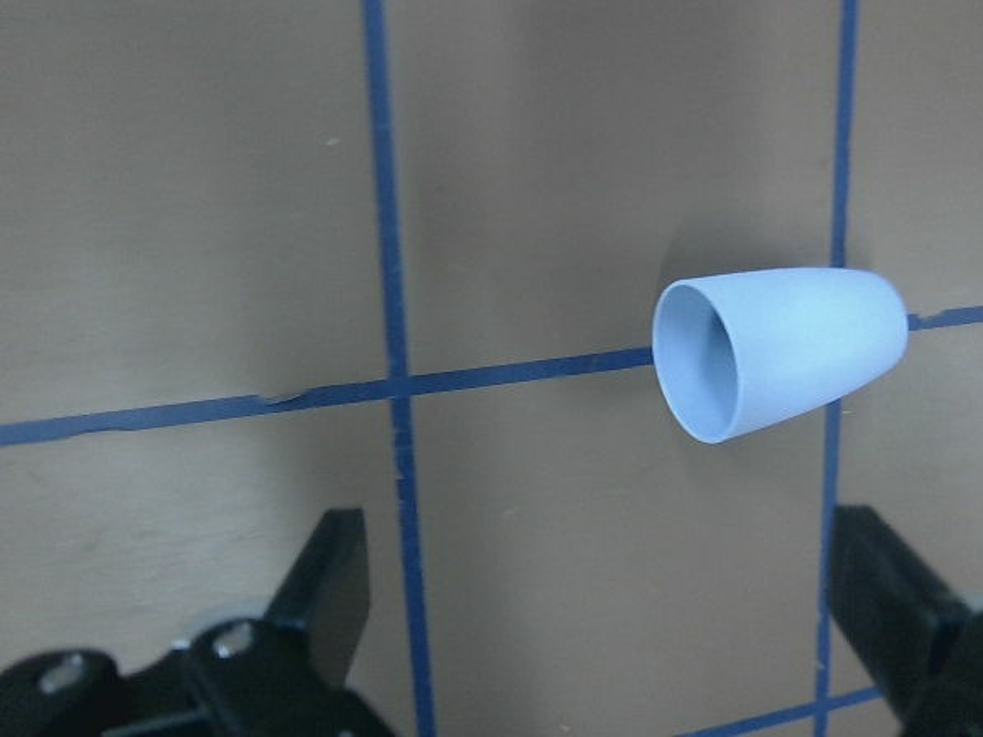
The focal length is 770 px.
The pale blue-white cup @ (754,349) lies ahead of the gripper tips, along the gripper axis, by 17.6 cm.
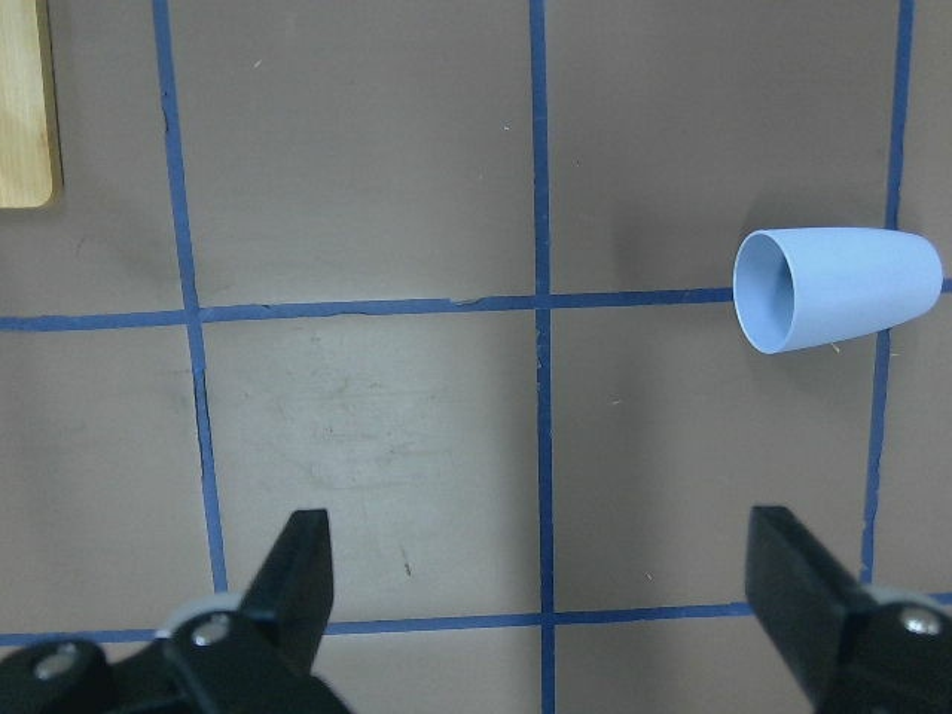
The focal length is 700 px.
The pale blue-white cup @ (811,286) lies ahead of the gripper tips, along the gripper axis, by 26.0 cm.
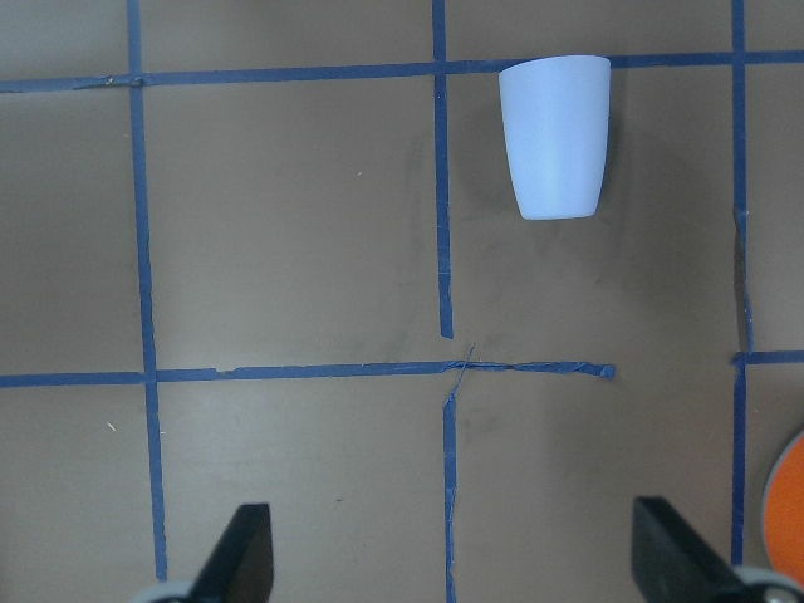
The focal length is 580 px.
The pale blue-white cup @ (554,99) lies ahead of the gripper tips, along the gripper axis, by 25.6 cm.
